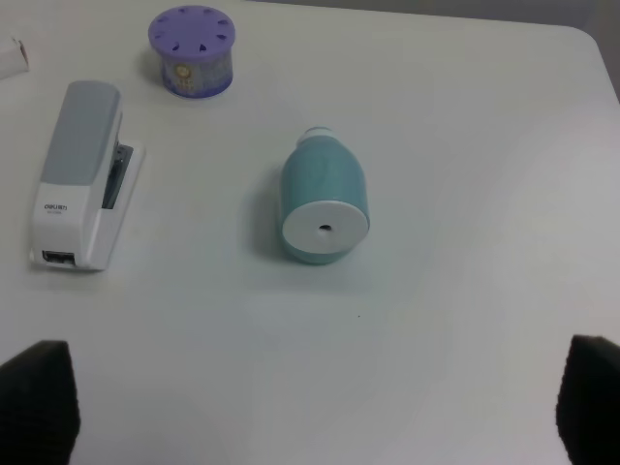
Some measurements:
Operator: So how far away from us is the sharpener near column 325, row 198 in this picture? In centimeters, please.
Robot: Seen from the camera, the sharpener near column 325, row 198 lies at a depth of 37.8 cm.
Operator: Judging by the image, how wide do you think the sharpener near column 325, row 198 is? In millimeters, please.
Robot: The real-world width of the sharpener near column 325, row 198 is close to 59 mm.
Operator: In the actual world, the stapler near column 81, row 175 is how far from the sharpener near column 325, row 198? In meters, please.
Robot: The direct distance between the stapler near column 81, row 175 and the sharpener near column 325, row 198 works out to 0.171 m.
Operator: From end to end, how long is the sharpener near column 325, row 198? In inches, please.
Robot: Taking its longest dimension, the sharpener near column 325, row 198 measures about 4.0 in.
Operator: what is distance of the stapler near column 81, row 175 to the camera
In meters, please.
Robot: Relative to the camera, the stapler near column 81, row 175 sits at a depth of 0.410 m.
